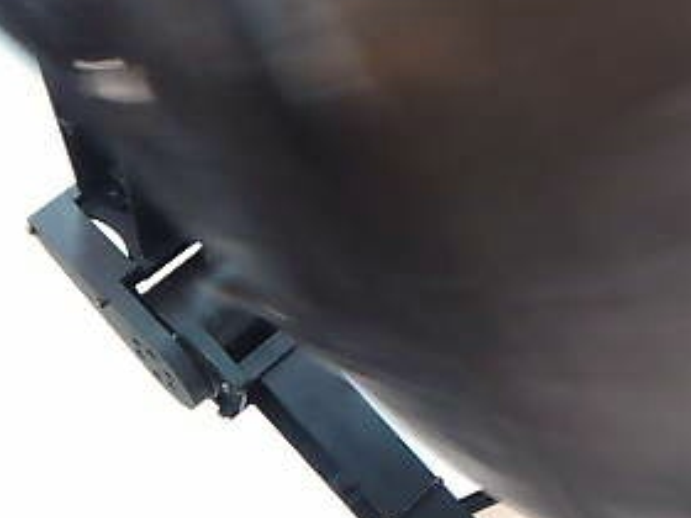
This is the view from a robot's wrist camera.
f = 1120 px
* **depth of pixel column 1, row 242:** 1233 millimetres
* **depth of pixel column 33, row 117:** 1177 millimetres
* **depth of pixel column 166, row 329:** 500 millimetres
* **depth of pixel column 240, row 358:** 509 millimetres
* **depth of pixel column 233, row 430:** 1227 millimetres
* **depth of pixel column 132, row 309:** 496 millimetres
